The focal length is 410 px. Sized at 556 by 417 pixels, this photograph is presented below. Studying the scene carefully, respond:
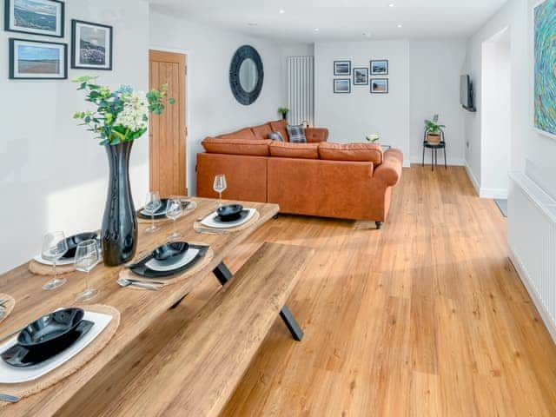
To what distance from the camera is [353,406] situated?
1918 mm

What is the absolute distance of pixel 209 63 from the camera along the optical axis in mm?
6059

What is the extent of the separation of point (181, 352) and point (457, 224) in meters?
3.91

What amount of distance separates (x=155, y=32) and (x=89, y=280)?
4155 mm

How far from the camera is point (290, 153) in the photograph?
4.73m

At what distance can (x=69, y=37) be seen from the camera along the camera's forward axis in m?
3.51

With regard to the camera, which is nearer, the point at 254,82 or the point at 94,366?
the point at 94,366

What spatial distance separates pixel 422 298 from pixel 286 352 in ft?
3.93

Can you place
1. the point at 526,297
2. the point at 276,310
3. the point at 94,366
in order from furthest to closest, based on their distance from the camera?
1. the point at 526,297
2. the point at 276,310
3. the point at 94,366

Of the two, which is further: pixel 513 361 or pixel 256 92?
pixel 256 92

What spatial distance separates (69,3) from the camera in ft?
11.5

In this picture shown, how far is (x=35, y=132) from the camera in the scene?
10.6 feet

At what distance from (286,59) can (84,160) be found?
6216 millimetres

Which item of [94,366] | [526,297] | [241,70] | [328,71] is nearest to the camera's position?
[94,366]

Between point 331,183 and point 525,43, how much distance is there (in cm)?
218

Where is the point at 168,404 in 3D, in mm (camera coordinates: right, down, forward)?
(-352, 628, 1302)

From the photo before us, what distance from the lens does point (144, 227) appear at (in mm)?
2252

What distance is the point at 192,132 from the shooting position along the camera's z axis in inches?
225

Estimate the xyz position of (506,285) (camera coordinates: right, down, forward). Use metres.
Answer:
(1.75, 0.59, 3.12)

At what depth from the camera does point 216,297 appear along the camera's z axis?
2021mm

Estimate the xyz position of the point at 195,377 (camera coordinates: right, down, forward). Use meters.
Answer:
(-0.29, 0.59, 1.42)

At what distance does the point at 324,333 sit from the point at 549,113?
77.9 inches

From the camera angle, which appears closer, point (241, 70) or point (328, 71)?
point (241, 70)
